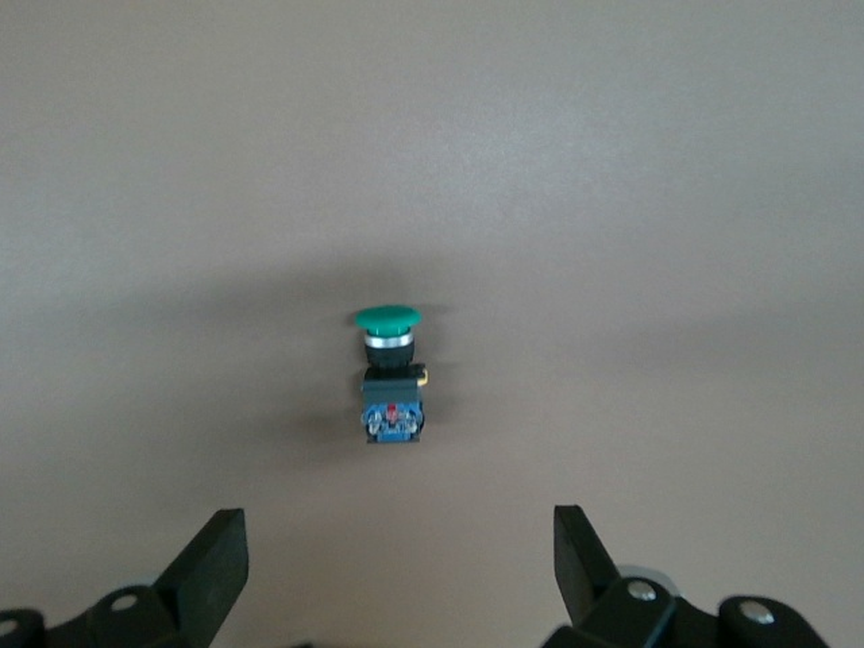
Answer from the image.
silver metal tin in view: No
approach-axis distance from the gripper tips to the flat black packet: No flat black packet visible
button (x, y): (392, 380)
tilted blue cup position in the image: Not visible
